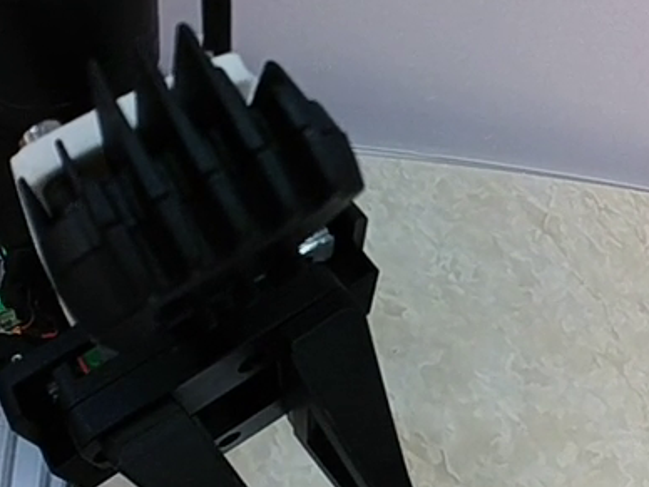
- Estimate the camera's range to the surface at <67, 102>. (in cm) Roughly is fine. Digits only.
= 14
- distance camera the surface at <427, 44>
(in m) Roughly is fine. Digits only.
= 0.53
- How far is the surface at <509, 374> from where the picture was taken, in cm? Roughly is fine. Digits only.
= 44
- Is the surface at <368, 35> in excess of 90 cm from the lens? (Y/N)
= N.
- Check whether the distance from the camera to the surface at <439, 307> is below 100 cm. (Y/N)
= Y.
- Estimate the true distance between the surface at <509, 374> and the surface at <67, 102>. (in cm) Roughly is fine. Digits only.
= 40
